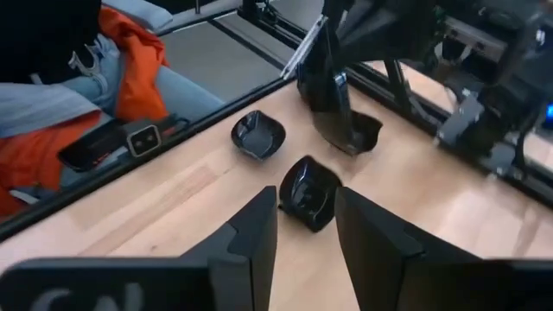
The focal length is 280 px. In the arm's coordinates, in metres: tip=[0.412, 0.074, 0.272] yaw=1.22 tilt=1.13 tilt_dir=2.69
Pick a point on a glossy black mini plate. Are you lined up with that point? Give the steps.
Glossy black mini plate: at (257, 134)
Spot straight below the gripper: below the image
Error right in the image: about 0.007 m
Error up in the image: about 0.312 m
Image right, in the arm's axes = (cos(yaw), sin(yaw)) = (cos(1.22), sin(1.22)) = (0.344, 0.939)
Image up, in the arm's axes = (-sin(yaw), cos(yaw)) = (-0.939, 0.344)
Move = error right * image right + error up * image up = 0.007 * (0.344, 0.939) + 0.312 * (-0.939, 0.344) = (-0.291, 0.114) m
Target = tip + move = (0.412, 0.074) + (-0.291, 0.114) = (0.121, 0.188) m
Length of the move = sqrt((-0.291)^2 + 0.114^2) = 0.313 m
Lined up (within 0.02 m)? 0.313 >= 0.02, so no
